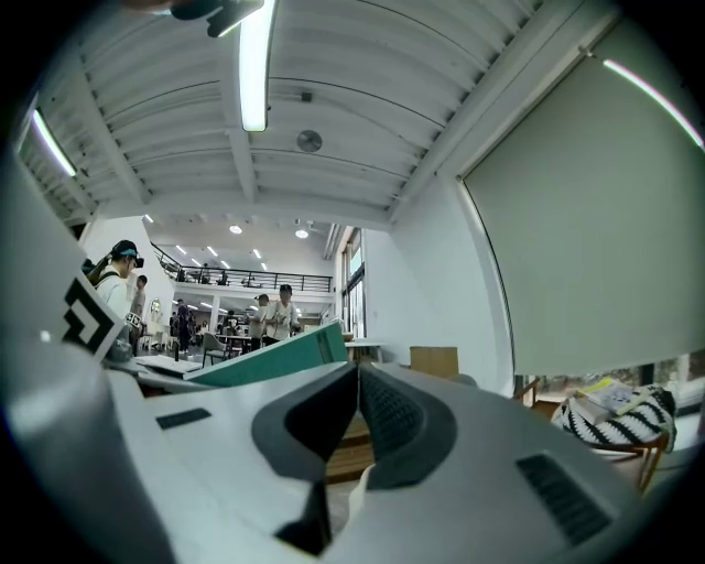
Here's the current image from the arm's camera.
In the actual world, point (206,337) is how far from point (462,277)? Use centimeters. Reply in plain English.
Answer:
Measured point to point, point (206,337) and point (462,277) are 343.9 cm apart.
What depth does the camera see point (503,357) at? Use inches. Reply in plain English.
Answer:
The camera sees point (503,357) at a depth of 33.6 in.
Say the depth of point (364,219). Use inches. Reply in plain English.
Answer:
Point (364,219) has a depth from the camera of 86.7 in.
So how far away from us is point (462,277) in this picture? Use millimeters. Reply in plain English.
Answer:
The camera is separated from point (462,277) by 1220 mm.
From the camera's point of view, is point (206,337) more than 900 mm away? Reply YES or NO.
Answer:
YES.
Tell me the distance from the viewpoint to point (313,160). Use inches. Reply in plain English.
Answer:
Point (313,160) lies at roughly 60.8 in from the camera.
